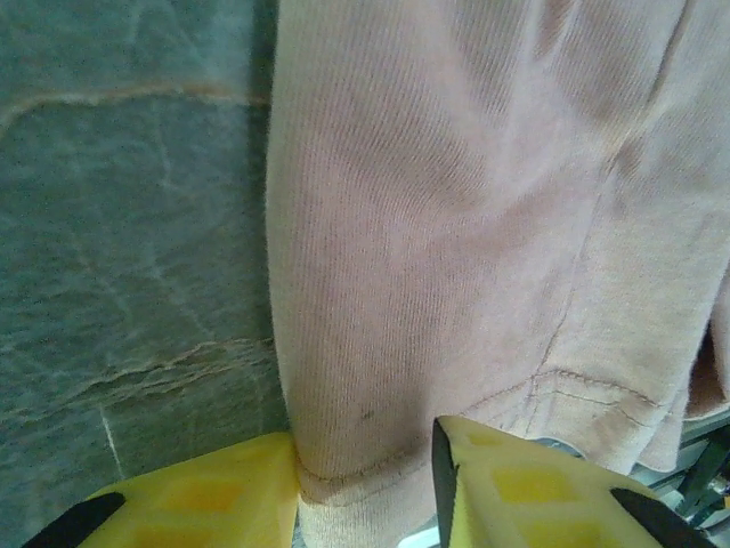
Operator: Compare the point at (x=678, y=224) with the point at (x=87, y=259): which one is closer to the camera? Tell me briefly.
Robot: Going with the point at (x=87, y=259).
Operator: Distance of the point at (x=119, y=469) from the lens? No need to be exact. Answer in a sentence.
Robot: Its depth is about 3 in.
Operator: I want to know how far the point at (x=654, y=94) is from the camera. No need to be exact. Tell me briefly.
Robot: Somewhere near 4 in.
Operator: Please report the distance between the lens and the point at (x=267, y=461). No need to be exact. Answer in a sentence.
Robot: Its depth is about 3 in.
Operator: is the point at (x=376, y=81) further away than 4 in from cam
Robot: no
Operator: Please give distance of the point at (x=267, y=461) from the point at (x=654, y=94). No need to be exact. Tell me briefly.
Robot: Roughly 5 in.
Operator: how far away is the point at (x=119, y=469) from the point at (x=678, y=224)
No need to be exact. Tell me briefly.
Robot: Straight line: 7 in.
